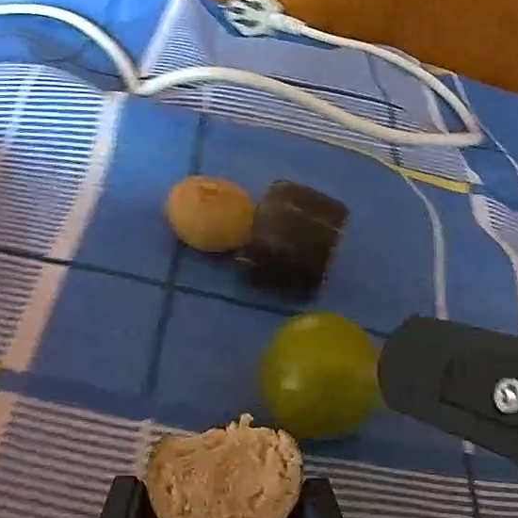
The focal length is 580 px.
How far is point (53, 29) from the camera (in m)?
0.30
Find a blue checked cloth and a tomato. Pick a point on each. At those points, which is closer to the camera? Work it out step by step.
Blue checked cloth: at (37, 328), depth ≈ 15.8 cm
Tomato: at (319, 388), depth ≈ 13.5 cm
Depths: 13.5 < 15.8
Closer to the camera: tomato
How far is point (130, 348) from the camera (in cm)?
16.0
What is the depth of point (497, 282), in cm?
21.3
